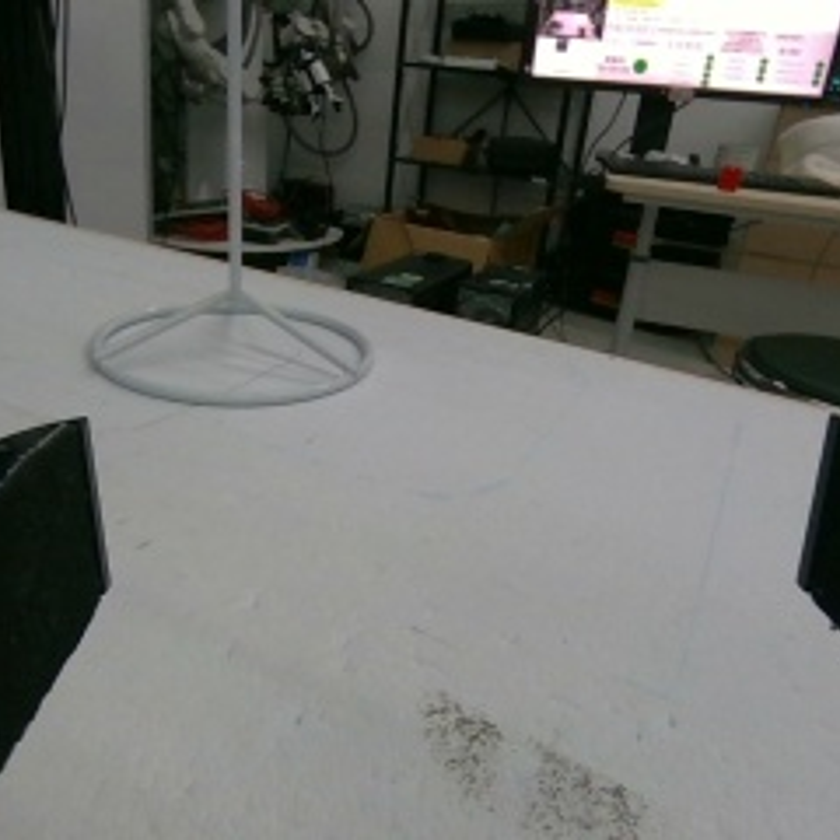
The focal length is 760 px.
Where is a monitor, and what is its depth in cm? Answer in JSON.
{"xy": [687, 40], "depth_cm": 150.3}
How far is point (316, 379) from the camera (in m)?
0.355
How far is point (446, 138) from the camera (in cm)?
286.8
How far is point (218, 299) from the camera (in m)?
0.421
